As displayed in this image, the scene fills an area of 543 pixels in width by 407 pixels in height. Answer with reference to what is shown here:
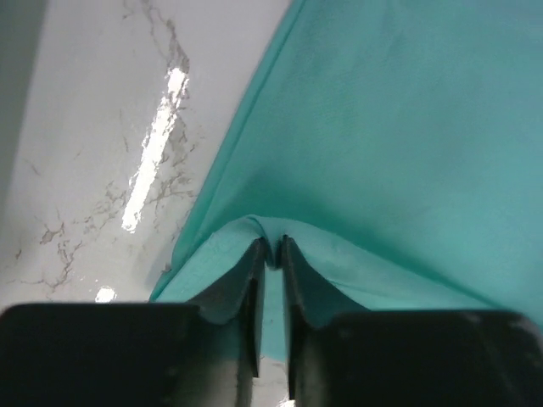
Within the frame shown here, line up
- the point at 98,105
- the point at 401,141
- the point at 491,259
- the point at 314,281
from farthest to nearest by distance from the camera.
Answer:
1. the point at 491,259
2. the point at 401,141
3. the point at 98,105
4. the point at 314,281

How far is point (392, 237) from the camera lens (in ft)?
0.676

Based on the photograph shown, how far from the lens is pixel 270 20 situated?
6.04 inches

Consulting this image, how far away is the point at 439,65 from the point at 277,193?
0.351 ft

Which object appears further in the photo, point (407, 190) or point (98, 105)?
point (407, 190)

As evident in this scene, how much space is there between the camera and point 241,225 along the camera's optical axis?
18.8cm

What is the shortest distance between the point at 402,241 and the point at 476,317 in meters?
0.185

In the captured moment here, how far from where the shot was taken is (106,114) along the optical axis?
16.3 centimetres

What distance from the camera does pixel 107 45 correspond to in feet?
0.496

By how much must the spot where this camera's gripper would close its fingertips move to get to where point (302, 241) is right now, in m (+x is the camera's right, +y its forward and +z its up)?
(0.017, 0.042, -0.002)

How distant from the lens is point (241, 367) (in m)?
0.069

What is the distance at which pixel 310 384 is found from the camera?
6.2 cm

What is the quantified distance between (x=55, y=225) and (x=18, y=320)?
179mm

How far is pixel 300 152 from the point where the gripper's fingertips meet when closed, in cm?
5.7

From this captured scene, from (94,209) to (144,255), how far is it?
0.125ft

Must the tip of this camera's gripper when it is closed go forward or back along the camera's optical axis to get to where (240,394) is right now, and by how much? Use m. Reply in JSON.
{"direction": "back", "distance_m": 0.075}

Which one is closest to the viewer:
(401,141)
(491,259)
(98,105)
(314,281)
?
(314,281)

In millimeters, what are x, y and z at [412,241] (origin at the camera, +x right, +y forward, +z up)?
(86, 208, -23)

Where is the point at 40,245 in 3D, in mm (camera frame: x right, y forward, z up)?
(-135, 188, -23)

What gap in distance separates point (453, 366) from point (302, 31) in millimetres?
159

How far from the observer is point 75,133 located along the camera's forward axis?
0.166 m

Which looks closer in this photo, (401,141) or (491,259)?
(401,141)

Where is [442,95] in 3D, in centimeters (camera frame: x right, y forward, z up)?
(8.8, 17.4, 5.8)

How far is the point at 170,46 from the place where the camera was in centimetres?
15.4

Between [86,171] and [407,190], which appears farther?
[407,190]

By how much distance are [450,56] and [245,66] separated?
104 millimetres

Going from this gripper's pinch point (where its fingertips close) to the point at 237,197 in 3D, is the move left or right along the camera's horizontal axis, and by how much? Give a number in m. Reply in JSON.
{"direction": "left", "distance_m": 0.020}
